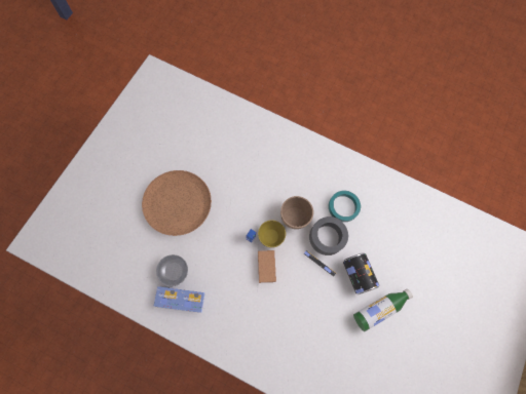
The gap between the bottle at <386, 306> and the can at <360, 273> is 1.2 inches.
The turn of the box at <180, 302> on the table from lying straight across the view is 7 deg.
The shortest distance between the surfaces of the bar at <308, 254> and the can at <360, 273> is 1.2 inches.
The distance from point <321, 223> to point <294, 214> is 3.8 inches.
